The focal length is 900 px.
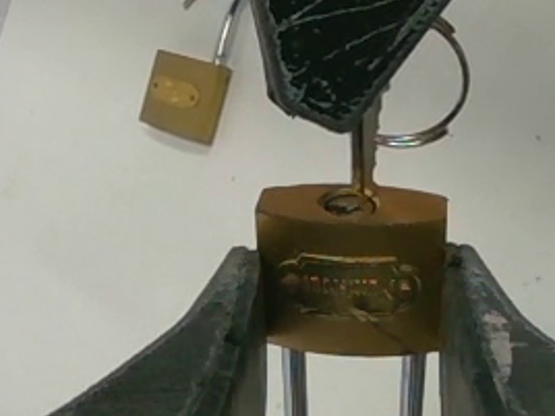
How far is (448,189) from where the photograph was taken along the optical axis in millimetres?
449

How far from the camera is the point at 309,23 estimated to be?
0.118 meters

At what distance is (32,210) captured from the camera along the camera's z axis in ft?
2.365

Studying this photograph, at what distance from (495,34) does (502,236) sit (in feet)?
0.335

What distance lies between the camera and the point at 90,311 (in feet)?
2.144

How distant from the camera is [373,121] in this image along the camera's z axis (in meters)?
0.139

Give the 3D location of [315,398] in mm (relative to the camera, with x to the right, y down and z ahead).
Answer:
(22, 104, 498)

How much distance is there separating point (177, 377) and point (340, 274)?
0.050 m

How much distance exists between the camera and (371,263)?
13.8 centimetres

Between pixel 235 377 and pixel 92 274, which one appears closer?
pixel 235 377

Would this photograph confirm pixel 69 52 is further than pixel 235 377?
Yes

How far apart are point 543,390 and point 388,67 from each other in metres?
0.054

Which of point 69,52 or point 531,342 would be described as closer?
point 531,342

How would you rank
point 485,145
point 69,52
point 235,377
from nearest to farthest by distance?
point 235,377 → point 485,145 → point 69,52

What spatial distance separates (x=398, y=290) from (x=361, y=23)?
0.143 feet

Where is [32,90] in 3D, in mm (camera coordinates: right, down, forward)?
(-196, -96, 742)

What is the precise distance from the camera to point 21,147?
0.742m

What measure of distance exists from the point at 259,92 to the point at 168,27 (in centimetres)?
10.9

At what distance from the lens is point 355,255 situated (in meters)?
0.138

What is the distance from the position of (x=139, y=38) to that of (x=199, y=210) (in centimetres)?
14.8

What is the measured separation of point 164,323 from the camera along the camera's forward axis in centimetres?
59.3

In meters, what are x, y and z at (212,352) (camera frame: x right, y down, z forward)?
(-0.007, 0.016, 0.101)

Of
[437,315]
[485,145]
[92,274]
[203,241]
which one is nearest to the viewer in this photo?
[437,315]
